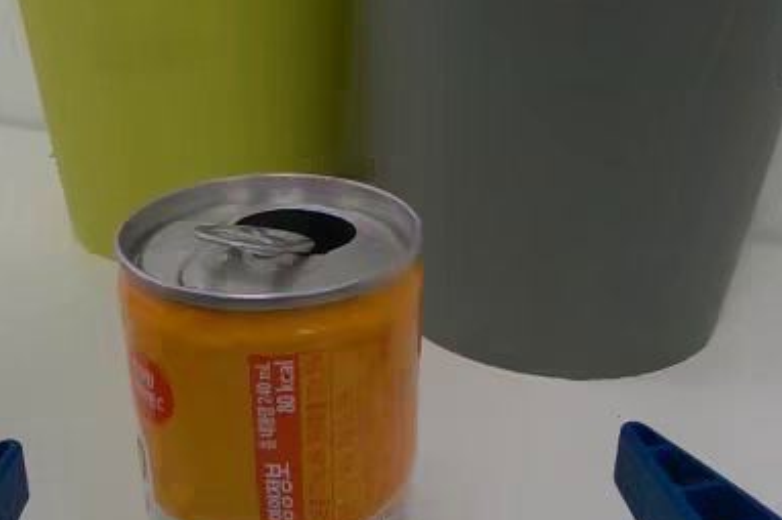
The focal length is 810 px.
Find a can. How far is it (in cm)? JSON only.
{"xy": [277, 506], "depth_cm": 12.8}
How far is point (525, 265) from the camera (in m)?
0.31
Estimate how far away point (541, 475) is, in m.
0.27
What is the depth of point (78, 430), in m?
0.30
